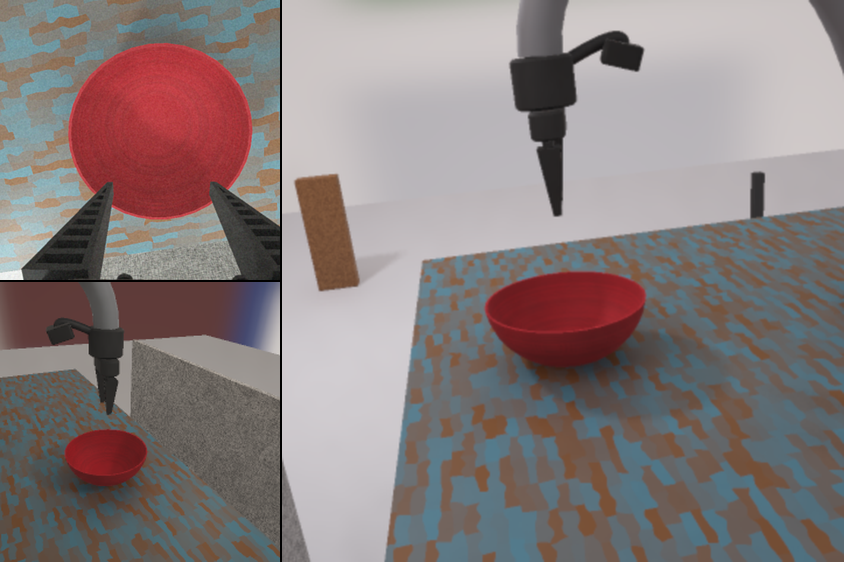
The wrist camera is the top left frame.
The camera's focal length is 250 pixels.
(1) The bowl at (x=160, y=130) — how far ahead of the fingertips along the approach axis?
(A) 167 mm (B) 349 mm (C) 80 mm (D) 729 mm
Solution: (A) 167 mm
